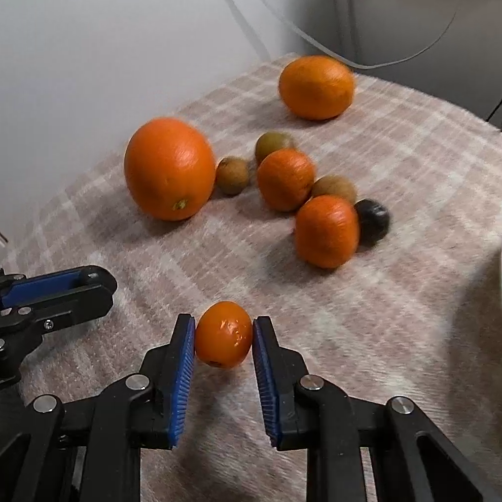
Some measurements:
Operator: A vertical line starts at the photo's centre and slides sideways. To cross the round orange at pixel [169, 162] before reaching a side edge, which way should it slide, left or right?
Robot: left
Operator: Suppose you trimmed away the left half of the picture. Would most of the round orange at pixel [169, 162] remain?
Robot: no
